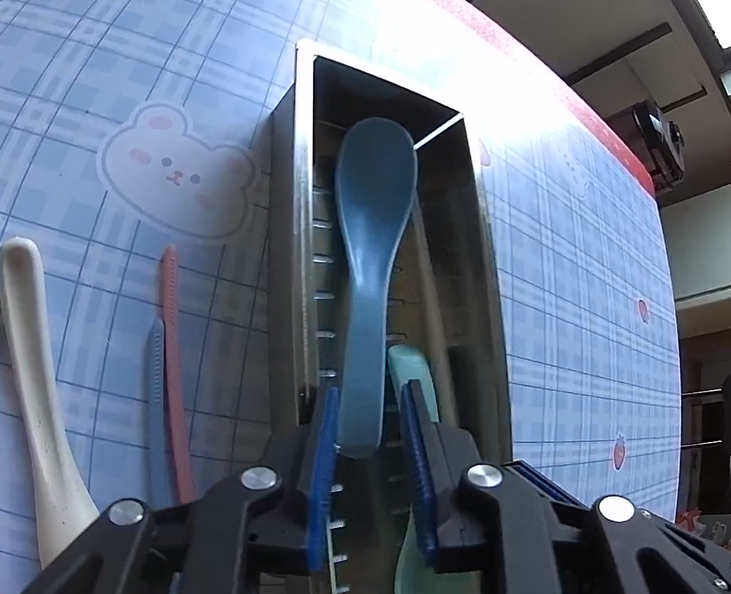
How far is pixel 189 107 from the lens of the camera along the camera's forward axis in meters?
0.162

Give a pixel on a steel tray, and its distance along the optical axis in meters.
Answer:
(303, 206), 0.137 meters

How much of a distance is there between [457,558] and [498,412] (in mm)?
112

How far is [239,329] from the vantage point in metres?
0.158

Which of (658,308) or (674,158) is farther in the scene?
(674,158)

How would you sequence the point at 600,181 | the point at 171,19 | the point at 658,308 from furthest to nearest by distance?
1. the point at 658,308
2. the point at 600,181
3. the point at 171,19

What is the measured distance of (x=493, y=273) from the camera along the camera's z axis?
18.3 centimetres

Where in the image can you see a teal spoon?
[430,576]

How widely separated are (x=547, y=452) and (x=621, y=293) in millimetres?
194

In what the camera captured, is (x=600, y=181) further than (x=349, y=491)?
Yes

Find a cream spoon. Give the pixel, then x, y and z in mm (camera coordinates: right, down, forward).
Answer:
[32, 373], at (-106, 25, 106)

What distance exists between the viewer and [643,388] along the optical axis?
355 millimetres

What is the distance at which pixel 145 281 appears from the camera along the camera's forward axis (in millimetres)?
141

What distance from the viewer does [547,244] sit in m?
0.291

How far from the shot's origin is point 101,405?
0.123 m

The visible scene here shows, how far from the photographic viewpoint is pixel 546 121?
1.124 ft

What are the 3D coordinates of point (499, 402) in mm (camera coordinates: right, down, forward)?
(56, 44, 171)

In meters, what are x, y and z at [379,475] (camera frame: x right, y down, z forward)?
(0.006, 0.077, 0.177)

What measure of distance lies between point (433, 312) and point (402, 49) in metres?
0.177

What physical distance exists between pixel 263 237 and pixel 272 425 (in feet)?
0.244

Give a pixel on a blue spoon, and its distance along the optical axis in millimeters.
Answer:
(368, 233), 184 millimeters
